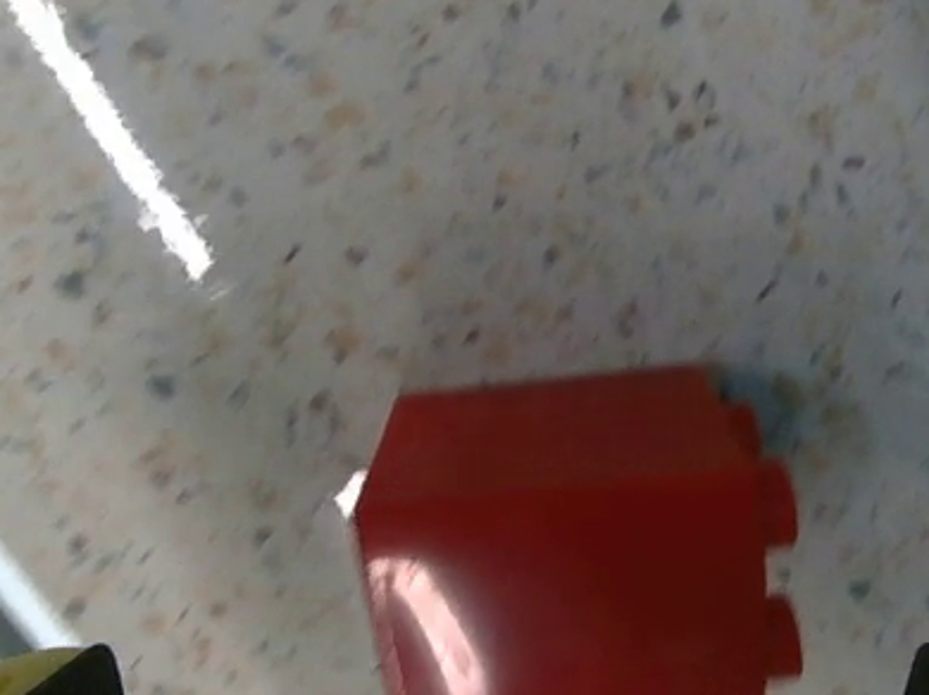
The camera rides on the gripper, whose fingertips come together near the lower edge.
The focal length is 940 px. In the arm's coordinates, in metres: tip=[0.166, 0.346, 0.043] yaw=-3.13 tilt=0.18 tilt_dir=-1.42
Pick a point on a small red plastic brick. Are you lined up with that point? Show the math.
Small red plastic brick: at (568, 534)
Going straight down, the gripper lands at: (513, 688)
Gap right in the image ≈ 0.006 m
Gap up in the image ≈ 0.017 m
Image right, in the arm's axes = (cos(yaw), sin(yaw)) = (cos(-3.13), sin(-3.13)) = (-1.000, -0.012)
Image up, in the arm's axes = (-sin(yaw), cos(yaw)) = (0.012, -1.000)
Move = gap right × image right + gap up × image up = 0.006 × (-1.000, -0.012) + 0.017 × (0.012, -1.000) = (-0.006, -0.017) m
New position = tip + move = (0.166, 0.346) + (-0.006, -0.017) = (0.160, 0.329) m
Length of the move = √((-0.006)² + (-0.017)²) = 0.018 m
Lined up (within 0.02 m)? 0.018 < 0.02, so yes
